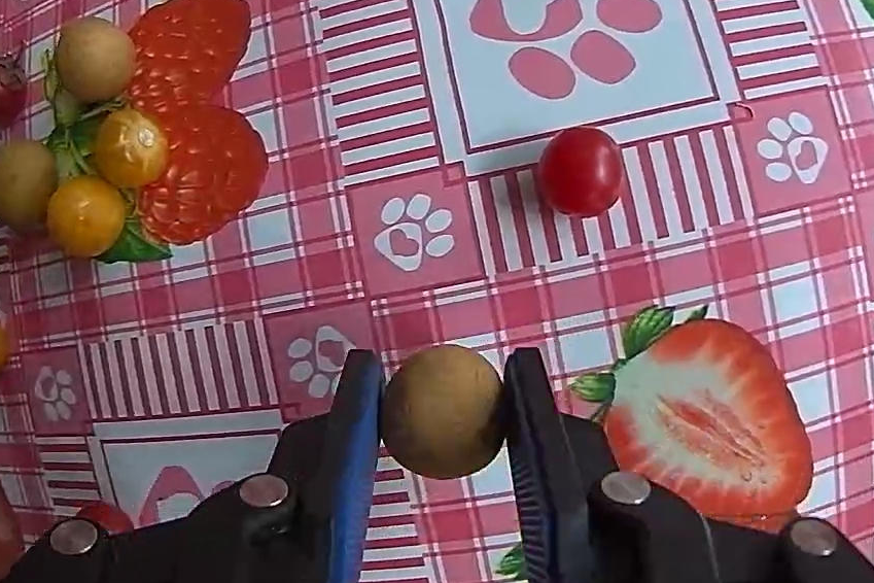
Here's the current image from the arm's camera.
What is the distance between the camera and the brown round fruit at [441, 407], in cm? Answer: roughly 10.6 cm
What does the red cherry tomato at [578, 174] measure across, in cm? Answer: roughly 1.9 cm
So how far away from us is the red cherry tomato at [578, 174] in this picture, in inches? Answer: roughly 5.3 in
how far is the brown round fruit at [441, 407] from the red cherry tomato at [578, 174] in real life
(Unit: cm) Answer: roughly 5.9 cm
